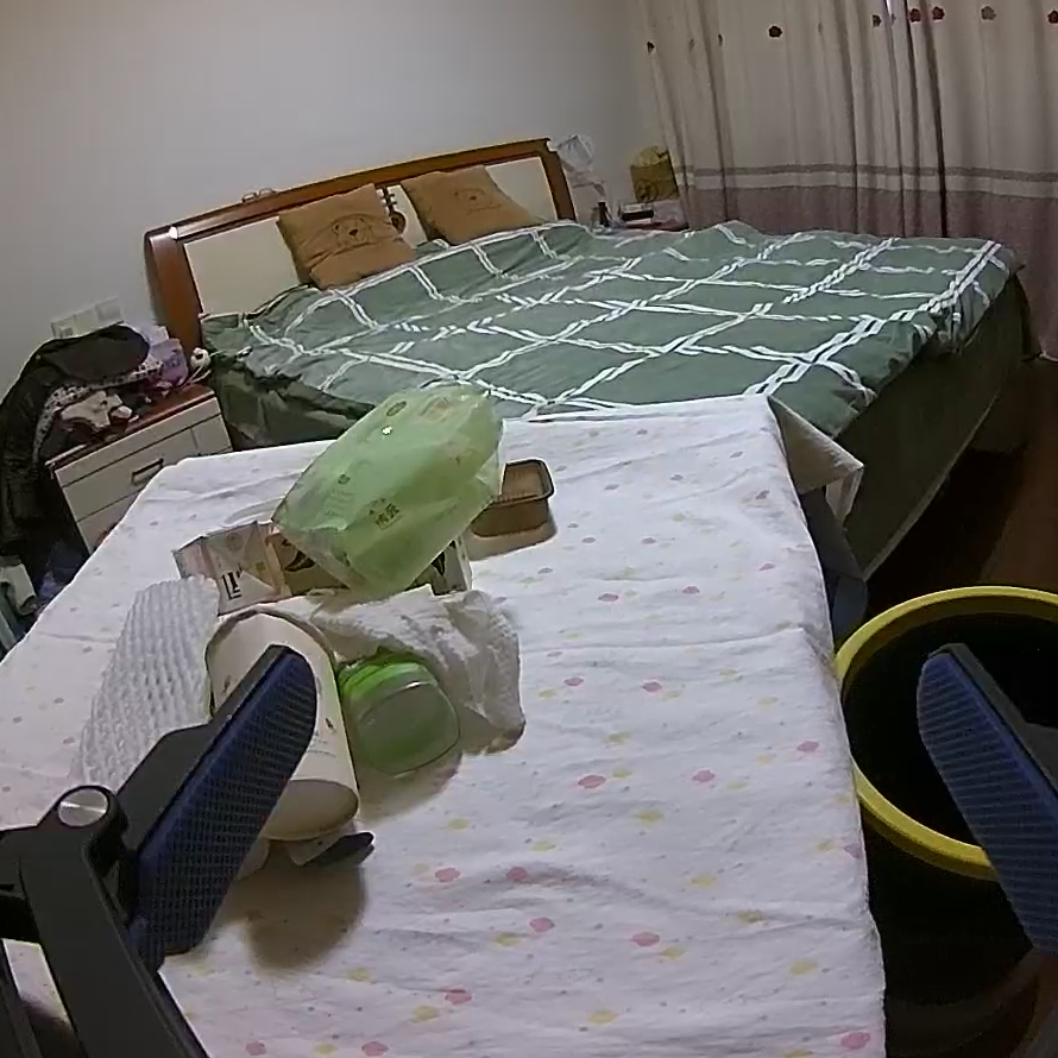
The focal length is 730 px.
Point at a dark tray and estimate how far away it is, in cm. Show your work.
Pixel: (522, 499)
Opposite edges: (500, 538), (544, 464)
Size in the image = √((544 − 500)² + (538 − 464)²) = 86 px
True size ≈ 6.8 cm
Depth = focal length × true size / size in the image = 730 × 6.8 / 86 = 57.7 cm
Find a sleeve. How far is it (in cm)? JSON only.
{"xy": [148, 684], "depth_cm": 29.7}
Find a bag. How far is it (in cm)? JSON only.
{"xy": [397, 505], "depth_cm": 38.4}
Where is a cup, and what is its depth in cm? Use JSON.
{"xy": [317, 795], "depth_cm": 25.8}
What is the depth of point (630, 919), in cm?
24.3
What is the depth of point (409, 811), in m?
0.30
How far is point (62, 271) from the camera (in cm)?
191.3
